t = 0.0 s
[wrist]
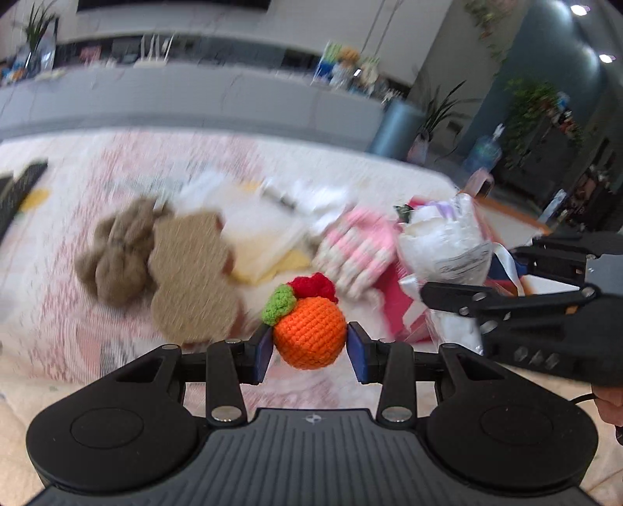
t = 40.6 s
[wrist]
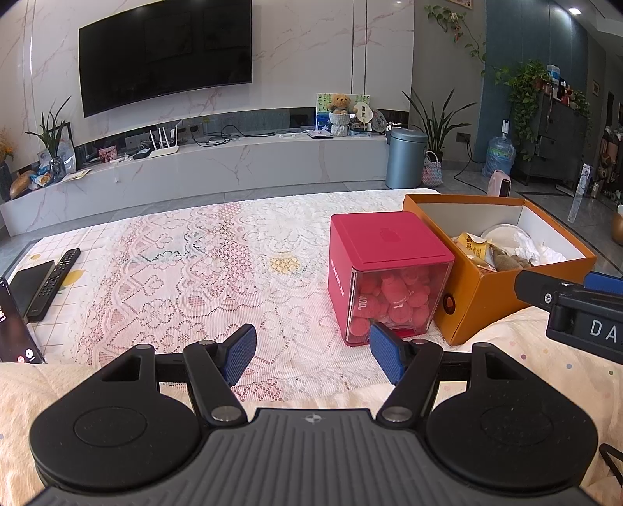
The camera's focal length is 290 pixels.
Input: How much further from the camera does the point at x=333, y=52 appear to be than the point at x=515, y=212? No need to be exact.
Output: 111 centimeters
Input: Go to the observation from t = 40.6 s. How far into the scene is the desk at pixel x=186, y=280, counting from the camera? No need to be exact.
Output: 43 centimeters
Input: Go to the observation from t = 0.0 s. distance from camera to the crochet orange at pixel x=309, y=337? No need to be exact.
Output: 13 centimeters
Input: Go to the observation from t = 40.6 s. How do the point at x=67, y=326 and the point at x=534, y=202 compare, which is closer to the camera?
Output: The point at x=67, y=326
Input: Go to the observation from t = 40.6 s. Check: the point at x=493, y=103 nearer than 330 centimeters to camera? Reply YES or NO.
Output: YES
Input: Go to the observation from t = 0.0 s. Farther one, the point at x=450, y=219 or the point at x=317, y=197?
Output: The point at x=317, y=197
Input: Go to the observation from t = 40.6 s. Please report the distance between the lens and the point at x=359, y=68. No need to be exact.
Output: 168 centimeters
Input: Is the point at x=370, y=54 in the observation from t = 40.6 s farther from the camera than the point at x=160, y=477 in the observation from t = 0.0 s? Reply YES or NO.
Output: YES
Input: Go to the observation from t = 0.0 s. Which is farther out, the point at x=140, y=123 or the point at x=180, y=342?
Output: The point at x=140, y=123
